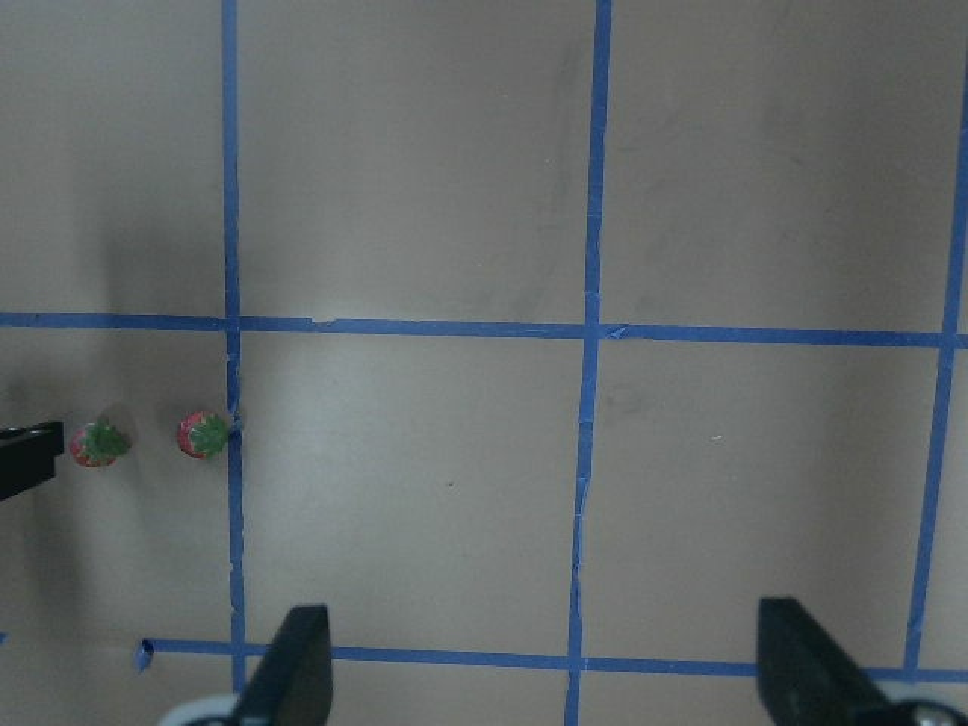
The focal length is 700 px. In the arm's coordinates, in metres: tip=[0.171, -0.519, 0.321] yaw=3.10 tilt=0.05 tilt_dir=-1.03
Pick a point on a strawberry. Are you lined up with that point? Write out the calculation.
Strawberry: at (203, 431)
Going straight down, the gripper lands at: (522, 421)
Offset right in the image ≈ -0.208 m
Offset up in the image ≈ 0.001 m
Image right, in the arm's axes = (cos(yaw), sin(yaw)) = (cos(3.10), sin(3.10)) = (-0.999, 0.042)
Image up, in the arm's axes = (-sin(yaw), cos(yaw)) = (-0.042, -0.999)
Move = offset right × image right + offset up × image up = -0.208 × (-0.999, 0.042) + 0.001 × (-0.042, -0.999) = (0.208, -0.010) m
New position = tip + move = (0.171, -0.519) + (0.208, -0.010) = (0.379, -0.529) m
Length of the move = √(0.208² + (-0.010)²) = 0.208 m
Lined up (within 0.02 m)? 0.208 ≥ 0.02, so no
